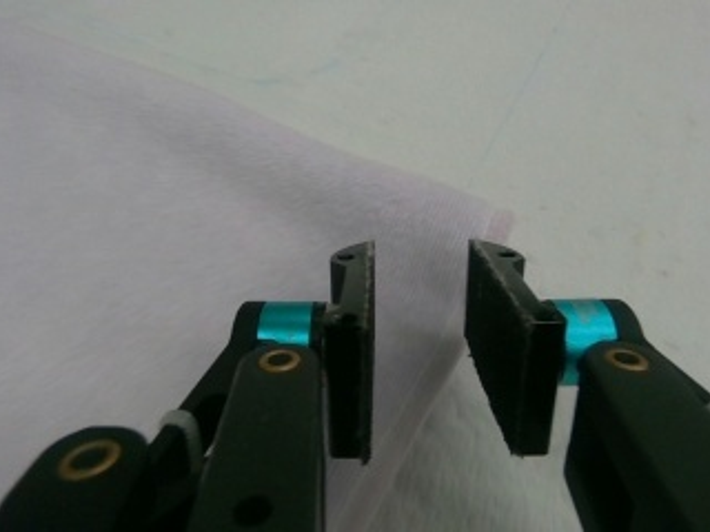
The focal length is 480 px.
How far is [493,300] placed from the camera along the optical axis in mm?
85

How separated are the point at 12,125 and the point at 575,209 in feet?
0.65

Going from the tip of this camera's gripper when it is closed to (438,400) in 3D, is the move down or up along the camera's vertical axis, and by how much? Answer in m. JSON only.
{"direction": "down", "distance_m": 0.023}

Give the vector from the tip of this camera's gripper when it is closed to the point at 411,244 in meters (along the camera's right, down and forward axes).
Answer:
(0.002, -0.012, 0.010)

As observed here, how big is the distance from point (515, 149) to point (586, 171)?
25 mm

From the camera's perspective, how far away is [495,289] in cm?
8.3

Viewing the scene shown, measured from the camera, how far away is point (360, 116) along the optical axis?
0.577 feet

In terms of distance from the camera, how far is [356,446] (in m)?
0.08

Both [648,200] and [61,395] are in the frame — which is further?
[648,200]

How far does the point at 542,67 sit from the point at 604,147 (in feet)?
0.16

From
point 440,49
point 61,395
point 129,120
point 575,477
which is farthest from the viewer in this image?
point 440,49

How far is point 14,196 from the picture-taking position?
157 millimetres

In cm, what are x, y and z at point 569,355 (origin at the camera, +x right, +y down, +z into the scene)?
(3.3, 1.4, 7.2)

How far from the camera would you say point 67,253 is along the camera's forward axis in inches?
5.64

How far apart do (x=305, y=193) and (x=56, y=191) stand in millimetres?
83

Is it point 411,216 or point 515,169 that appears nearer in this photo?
point 411,216

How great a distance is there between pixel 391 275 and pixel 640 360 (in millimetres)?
64

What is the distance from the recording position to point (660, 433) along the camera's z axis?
0.05 meters

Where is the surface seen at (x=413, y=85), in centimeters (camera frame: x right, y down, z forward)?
(2.3, -7.0, 18.6)

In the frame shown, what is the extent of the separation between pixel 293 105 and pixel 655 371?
0.15 meters

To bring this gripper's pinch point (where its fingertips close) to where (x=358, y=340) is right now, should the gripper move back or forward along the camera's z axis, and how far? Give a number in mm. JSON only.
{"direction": "back", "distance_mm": 40}

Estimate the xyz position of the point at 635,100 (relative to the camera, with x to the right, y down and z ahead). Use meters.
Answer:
(0.108, -0.064, 0.180)

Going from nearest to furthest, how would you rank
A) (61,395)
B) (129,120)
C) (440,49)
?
(61,395), (129,120), (440,49)

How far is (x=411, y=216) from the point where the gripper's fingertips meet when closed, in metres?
0.03

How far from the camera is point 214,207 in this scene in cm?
14.1

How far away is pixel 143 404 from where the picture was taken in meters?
0.10

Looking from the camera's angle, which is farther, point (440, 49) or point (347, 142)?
point (440, 49)
